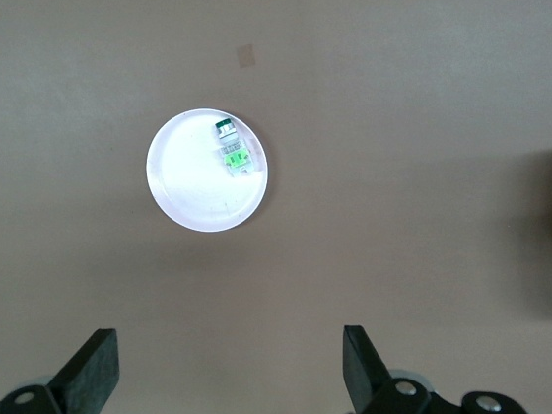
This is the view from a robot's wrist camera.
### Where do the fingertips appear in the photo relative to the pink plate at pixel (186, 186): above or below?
below

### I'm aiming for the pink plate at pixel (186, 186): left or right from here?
left

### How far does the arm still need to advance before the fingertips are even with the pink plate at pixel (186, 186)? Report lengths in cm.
43 centimeters

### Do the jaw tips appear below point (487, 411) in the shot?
no

